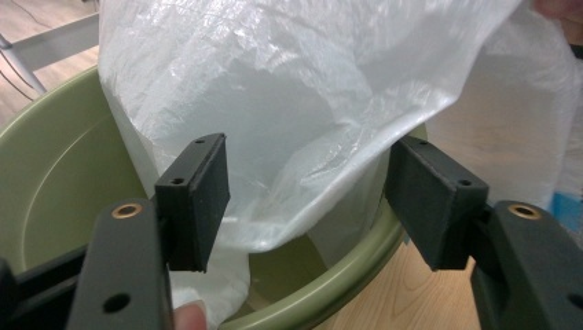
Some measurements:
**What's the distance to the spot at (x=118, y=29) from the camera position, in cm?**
~16.4 centimeters

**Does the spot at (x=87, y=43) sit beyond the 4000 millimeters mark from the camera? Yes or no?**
no

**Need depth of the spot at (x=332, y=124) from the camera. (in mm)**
~112 millimeters

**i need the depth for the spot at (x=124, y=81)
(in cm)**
~15.6 centimeters

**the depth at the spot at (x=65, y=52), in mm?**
~1545 millimeters

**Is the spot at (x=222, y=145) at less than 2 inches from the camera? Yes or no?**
no

